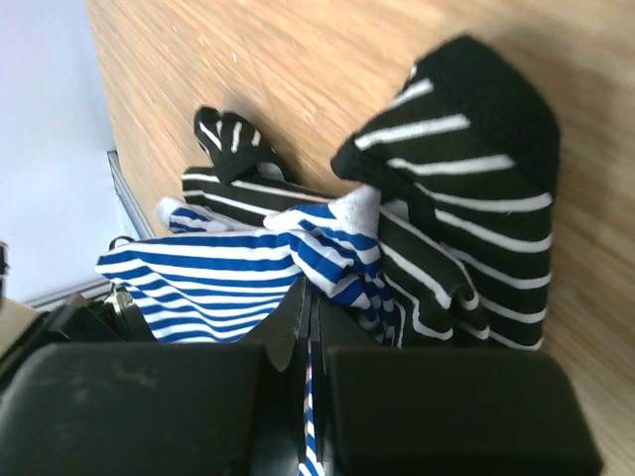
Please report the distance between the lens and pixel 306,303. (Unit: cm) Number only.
11.0
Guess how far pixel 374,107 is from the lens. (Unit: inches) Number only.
4.8
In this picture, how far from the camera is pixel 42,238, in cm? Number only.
65.4
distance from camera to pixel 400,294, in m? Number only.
0.111
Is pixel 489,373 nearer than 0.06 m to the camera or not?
yep
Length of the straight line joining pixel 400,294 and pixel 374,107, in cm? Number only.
5.8
